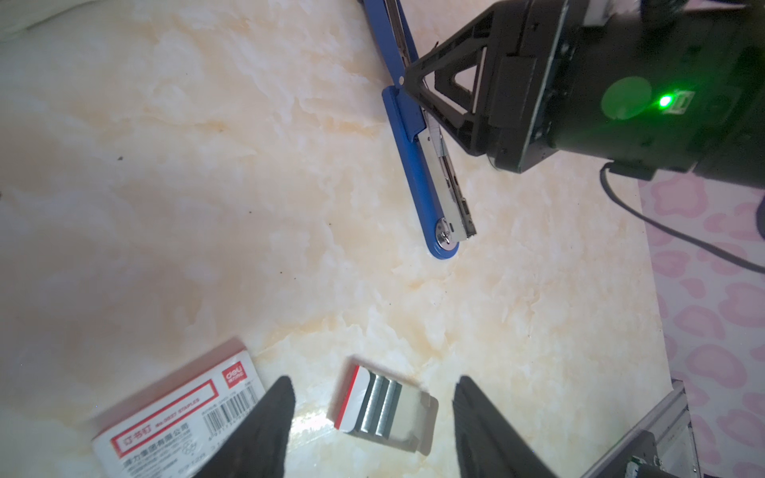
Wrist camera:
(1) Of the white sleeve at x=173, y=417 or the staples at x=383, y=407, which would a right-moving sweep hit last?
Solution: The staples
(2) Of the statements the white sleeve at x=173, y=417 is nearer or the staples at x=383, y=407 is nearer, regarding closeness to the lens, which one holds?
Solution: The white sleeve is nearer
(3) Of the staples at x=383, y=407 and the white sleeve at x=173, y=417, how many sit further right in the photo than the white sleeve at x=173, y=417: one or none?
Solution: One
(4) Suppose the lens is sharp at the distance of the white sleeve at x=173, y=417. Is the staples at x=383, y=407 blurry from being in front of the focus or behind the focus?
Solution: Behind the focus
